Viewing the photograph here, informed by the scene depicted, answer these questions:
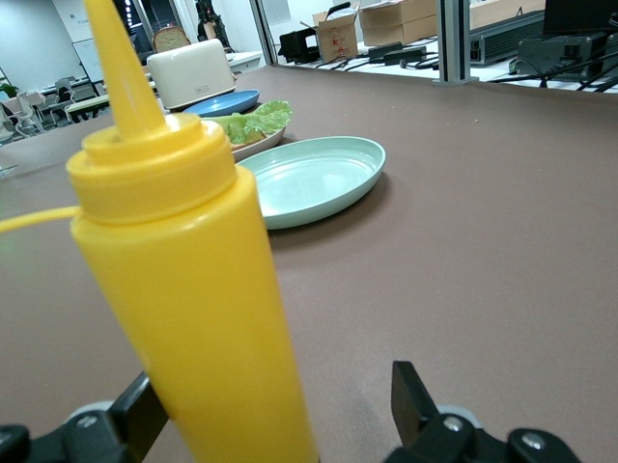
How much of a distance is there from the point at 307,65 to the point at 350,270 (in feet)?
4.186

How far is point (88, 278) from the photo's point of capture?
14.12 inches

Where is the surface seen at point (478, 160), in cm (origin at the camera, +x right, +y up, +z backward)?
(17.1, 7.4, -38.0)

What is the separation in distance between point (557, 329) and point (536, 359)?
0.079 feet

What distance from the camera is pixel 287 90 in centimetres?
99.2

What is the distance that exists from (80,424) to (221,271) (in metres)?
0.064

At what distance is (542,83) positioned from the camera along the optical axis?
0.545 m

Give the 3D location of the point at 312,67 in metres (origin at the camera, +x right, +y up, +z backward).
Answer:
(0.004, 0.571, -1.278)

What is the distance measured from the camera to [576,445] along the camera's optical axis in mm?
145

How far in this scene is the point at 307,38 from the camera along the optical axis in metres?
1.420

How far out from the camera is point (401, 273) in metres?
0.257

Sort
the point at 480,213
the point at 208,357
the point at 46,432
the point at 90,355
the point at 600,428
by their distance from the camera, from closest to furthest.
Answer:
the point at 208,357 < the point at 600,428 < the point at 46,432 < the point at 90,355 < the point at 480,213

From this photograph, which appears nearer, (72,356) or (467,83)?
(72,356)

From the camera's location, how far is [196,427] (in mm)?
112

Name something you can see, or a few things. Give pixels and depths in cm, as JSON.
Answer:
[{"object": "yellow squeeze bottle", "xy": [194, 290], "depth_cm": 8.4}]

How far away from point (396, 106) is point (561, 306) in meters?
0.490

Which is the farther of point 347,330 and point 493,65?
point 493,65

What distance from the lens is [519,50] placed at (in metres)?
0.599
